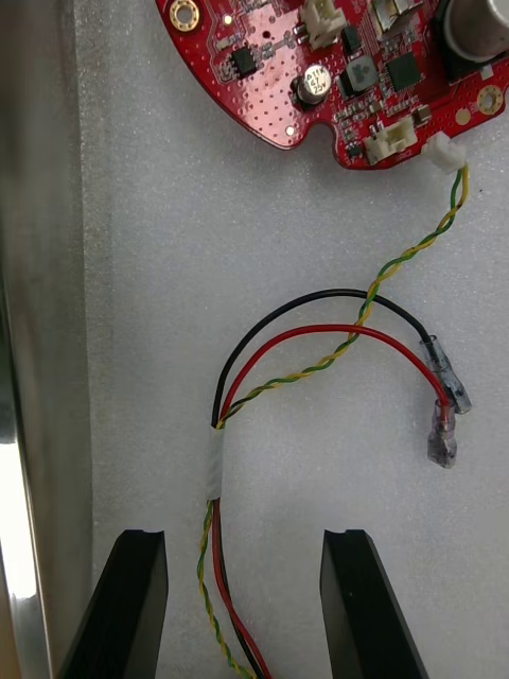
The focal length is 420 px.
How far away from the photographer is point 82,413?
124mm

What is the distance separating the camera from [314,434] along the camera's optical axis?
125 millimetres

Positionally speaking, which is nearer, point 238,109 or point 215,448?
point 238,109

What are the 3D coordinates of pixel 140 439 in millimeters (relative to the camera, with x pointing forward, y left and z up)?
(129, 32, -31)

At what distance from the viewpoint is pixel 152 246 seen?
0.368ft

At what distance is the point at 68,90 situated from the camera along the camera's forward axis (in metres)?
0.100

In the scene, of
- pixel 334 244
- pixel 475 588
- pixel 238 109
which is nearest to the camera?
pixel 238 109

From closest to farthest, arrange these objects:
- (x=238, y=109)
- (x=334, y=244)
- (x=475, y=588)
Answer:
1. (x=238, y=109)
2. (x=334, y=244)
3. (x=475, y=588)

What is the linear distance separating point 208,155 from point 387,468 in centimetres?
10.3

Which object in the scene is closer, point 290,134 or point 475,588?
point 290,134

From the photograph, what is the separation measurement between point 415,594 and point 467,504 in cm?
3.9

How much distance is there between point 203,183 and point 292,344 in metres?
0.049

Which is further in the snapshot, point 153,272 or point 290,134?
point 153,272

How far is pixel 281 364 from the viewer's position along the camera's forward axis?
0.119 metres

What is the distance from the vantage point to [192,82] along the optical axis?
0.100 metres

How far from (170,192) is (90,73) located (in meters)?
0.033

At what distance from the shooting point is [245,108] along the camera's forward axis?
0.088 m

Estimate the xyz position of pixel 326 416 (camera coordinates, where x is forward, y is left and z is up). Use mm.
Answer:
(123, -24, -23)

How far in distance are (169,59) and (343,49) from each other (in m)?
0.041

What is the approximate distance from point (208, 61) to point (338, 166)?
0.126 feet

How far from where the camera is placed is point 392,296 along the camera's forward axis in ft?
0.368

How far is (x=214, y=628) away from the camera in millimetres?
145

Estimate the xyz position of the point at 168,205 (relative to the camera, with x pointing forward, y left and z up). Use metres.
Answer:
(0.109, 0.020, 0.035)
